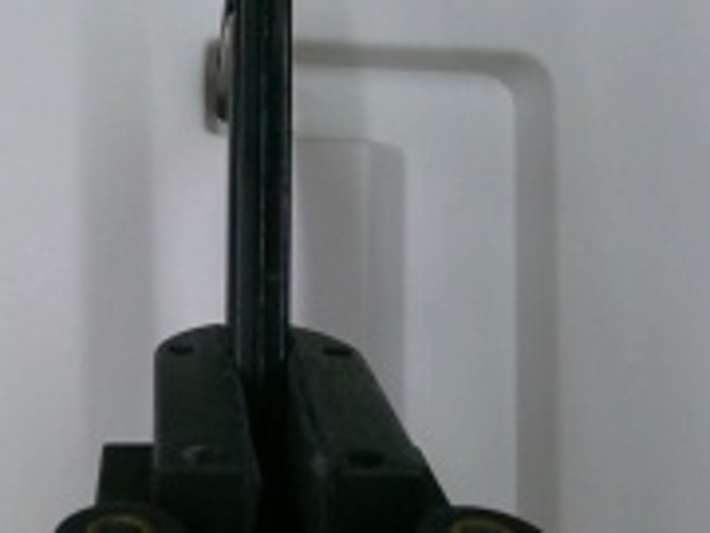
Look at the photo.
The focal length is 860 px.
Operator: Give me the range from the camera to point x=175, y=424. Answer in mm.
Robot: Looks like 82 mm.
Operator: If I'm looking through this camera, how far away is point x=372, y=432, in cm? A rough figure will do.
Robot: It's roughly 8 cm from the lens.
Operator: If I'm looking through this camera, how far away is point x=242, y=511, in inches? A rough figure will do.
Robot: 3 in or so.
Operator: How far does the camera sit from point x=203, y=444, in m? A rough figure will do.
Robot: Looks like 0.08 m.
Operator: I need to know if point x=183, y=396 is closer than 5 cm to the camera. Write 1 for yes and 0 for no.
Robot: 0
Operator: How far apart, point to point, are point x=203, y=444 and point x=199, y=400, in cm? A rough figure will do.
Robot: approx 1 cm
